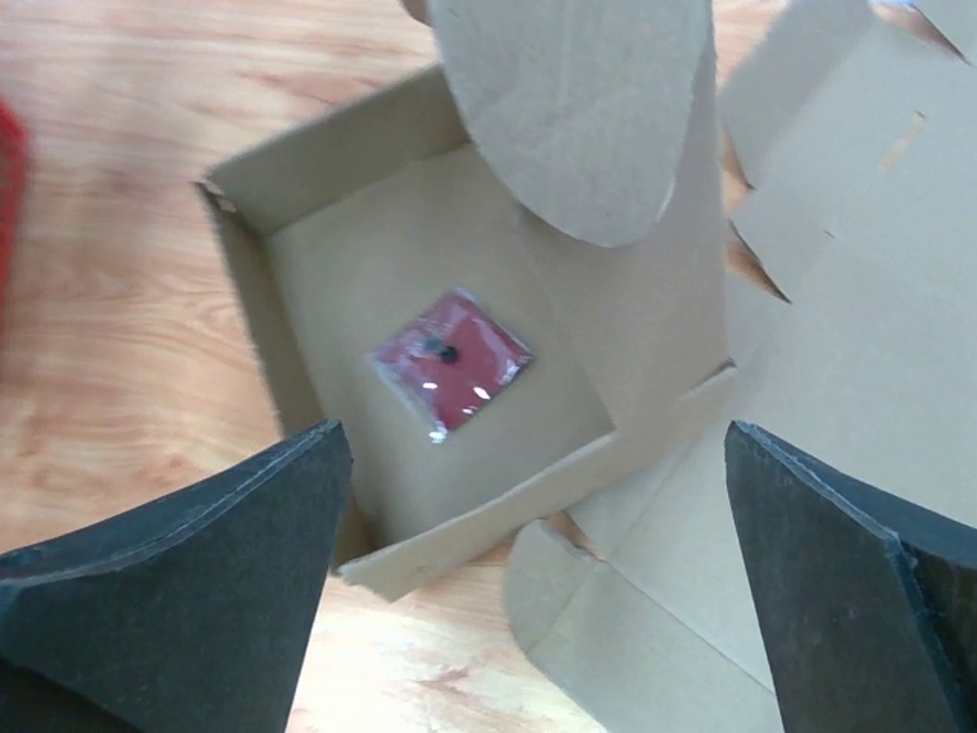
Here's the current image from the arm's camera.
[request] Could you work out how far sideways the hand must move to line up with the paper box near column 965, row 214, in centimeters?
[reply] About 26.8 cm to the right, I think.
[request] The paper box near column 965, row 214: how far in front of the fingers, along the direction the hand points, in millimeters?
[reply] 245 mm.
